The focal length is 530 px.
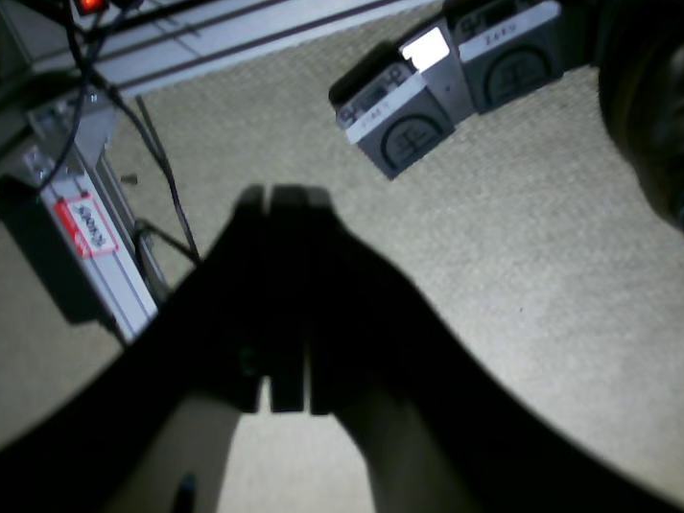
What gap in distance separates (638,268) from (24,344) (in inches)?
35.41

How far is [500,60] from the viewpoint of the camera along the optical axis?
0.556m

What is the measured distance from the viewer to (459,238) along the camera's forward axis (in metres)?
0.715

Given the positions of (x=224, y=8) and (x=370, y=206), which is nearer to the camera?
(x=224, y=8)

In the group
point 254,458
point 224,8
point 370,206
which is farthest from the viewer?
point 254,458

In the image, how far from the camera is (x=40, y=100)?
1.587 feet

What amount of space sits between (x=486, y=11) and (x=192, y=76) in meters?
0.295

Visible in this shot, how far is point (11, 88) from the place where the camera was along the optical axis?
459 mm

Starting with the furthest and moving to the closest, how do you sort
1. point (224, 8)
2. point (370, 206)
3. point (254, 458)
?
1. point (254, 458)
2. point (370, 206)
3. point (224, 8)

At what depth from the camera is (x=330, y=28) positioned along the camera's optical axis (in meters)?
0.504

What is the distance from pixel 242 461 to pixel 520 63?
776mm

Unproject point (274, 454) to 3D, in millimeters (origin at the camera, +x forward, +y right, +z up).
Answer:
(934, -122, -355)

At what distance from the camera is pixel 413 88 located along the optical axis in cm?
56.6

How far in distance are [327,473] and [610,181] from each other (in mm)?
672

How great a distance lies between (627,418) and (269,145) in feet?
2.520

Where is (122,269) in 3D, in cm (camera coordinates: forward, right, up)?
(63.8, -27.6, -1.7)

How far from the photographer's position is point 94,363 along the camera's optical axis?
0.789m

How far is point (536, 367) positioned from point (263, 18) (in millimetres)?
657

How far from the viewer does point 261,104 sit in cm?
59.4

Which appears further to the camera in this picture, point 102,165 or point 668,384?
point 668,384

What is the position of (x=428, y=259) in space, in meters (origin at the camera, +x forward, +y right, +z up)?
(0.727, 0.115, -0.004)

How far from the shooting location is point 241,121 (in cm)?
60.2
